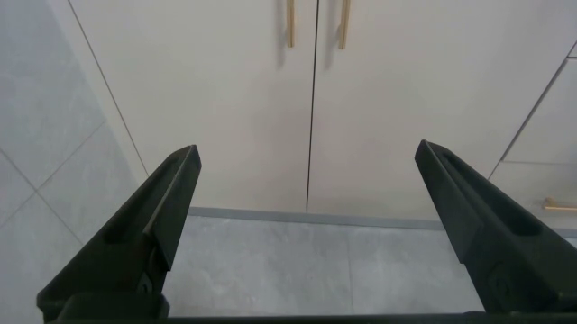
distance camera to the grey floor at x=297, y=261 ... 77.3cm
distance camera to the spot at x=333, y=271 ... 74.8cm
distance camera to the spot at x=155, y=70 ... 52.2cm
distance camera to the spot at x=496, y=175 ... 62.9cm
distance camera to the spot at x=517, y=169 ... 61.5cm
distance camera to the spot at x=200, y=210 ... 86.6cm
range to the spot at x=194, y=65 ... 50.9cm
camera range to the spot at x=340, y=200 ... 71.8cm
